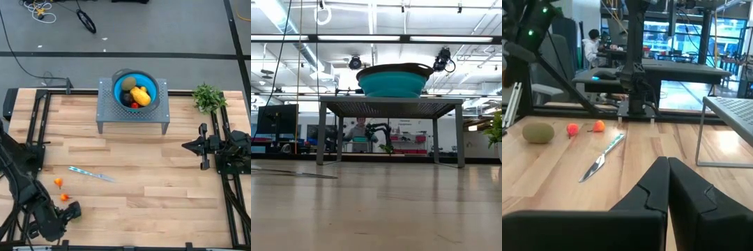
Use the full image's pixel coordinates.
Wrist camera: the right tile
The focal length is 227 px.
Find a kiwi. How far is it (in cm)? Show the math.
Position in the image: (538, 131)
Edges: (538, 122), (538, 143)
Size in pixels = 143 - 122 = 21 px
Actual size ≈ 5.2 cm
Depth = focal length * actual size / size in pixels = 227 * 5.2 / 21 = 56.2 cm
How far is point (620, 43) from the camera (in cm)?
348.1
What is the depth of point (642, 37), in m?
0.69
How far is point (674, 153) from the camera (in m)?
0.56
